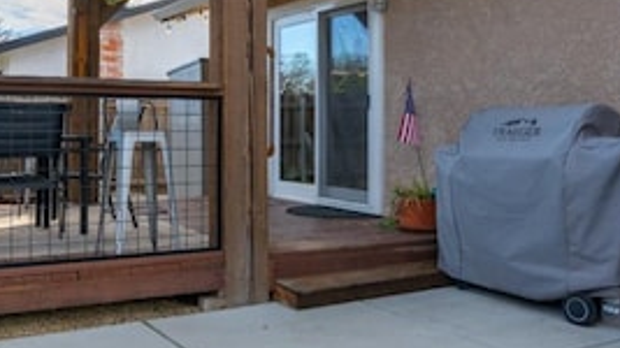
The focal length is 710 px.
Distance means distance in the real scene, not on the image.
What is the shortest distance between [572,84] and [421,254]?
1459 mm

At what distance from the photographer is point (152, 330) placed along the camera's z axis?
11.9 feet

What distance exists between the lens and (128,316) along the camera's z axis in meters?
3.91

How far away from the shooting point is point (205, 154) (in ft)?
14.5

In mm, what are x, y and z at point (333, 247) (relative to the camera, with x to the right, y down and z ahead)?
(121, 446, 4535)

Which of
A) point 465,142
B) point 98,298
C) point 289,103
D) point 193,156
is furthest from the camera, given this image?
point 289,103

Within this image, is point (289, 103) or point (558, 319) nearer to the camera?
point (558, 319)

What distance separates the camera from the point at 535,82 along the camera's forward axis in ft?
16.6

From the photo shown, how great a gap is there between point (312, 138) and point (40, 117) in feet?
10.4

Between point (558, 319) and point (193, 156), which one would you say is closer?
point (558, 319)

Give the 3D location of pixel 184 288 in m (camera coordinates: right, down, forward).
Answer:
(-0.71, 0.64, 3.98)

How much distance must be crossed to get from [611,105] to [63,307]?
345 centimetres

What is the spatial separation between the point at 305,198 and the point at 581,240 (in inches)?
132

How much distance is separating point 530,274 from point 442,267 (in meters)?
0.65

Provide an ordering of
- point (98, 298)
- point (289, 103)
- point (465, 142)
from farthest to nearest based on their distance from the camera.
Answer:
1. point (289, 103)
2. point (465, 142)
3. point (98, 298)

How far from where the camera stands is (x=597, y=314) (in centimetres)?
406

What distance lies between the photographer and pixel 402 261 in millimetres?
4839

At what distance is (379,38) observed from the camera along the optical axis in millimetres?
6139

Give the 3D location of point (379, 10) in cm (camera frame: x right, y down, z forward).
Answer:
(56, -139, 610)

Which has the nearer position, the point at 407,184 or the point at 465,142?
the point at 465,142

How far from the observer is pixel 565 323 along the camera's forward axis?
408 cm

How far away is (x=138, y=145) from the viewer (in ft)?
14.2

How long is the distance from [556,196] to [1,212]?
4.48 m
